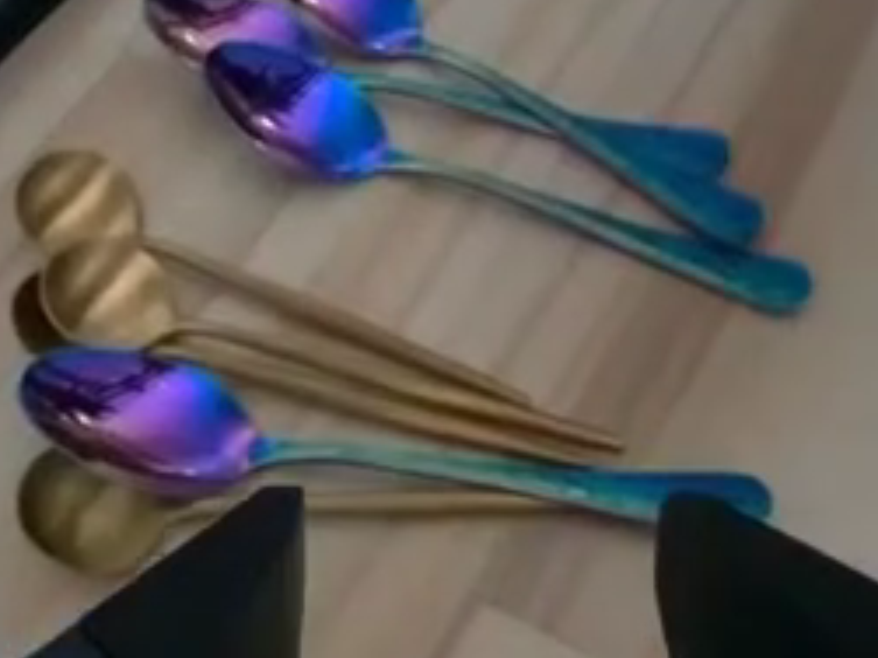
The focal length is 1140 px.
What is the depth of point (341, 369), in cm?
33.8
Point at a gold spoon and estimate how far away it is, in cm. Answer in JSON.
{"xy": [75, 190], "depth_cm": 36.0}
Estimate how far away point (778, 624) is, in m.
0.080
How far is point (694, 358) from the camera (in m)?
0.335
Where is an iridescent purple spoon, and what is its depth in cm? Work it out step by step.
Pixel: (299, 106)
Edge pixels: (207, 75), (778, 314)
Span in pixels = √((778 − 207)² + (314 − 75)²) = 619 px
True span ≈ 19.6 cm
Distance = focal length × true span ÷ span in pixels = 1140 × 19.6 ÷ 619 = 36.1 cm
